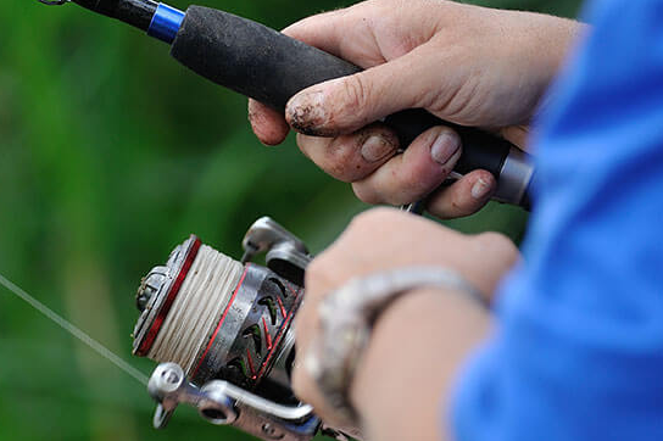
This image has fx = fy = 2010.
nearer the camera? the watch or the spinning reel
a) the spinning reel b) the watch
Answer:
b)
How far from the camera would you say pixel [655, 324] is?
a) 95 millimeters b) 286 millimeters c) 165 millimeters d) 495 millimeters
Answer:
d)
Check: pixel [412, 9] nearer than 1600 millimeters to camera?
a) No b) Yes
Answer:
b)
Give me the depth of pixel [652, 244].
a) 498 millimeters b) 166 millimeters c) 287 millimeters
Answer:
a)
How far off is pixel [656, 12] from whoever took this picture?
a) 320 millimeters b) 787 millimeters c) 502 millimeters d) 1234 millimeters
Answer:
c)
